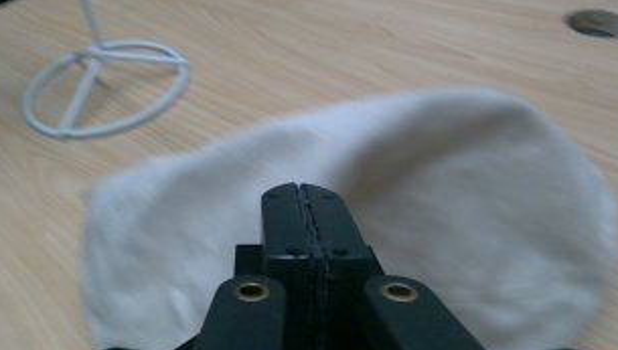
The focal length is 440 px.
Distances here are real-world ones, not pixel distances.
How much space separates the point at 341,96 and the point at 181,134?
4.86 inches

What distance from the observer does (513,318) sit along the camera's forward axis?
192mm

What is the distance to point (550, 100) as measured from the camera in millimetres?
330

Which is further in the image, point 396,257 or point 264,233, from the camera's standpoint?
point 396,257

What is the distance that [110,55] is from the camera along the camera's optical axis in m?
0.35

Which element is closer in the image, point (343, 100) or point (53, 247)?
point (53, 247)

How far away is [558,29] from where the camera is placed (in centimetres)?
39.9

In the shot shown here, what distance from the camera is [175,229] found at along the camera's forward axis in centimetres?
17.3

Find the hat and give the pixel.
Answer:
(400, 193)

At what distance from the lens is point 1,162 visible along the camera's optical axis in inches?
11.63

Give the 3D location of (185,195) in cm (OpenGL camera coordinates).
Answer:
(-4.9, -0.8, -17.1)

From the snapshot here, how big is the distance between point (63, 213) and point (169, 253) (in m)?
0.13

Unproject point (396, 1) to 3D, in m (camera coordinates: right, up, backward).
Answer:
(0.084, 0.170, -0.449)

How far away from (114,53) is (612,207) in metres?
0.36

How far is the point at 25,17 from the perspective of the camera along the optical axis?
0.47 metres

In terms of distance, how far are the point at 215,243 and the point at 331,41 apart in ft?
0.90

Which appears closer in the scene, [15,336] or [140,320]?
[140,320]

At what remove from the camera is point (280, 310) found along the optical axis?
0.07 meters
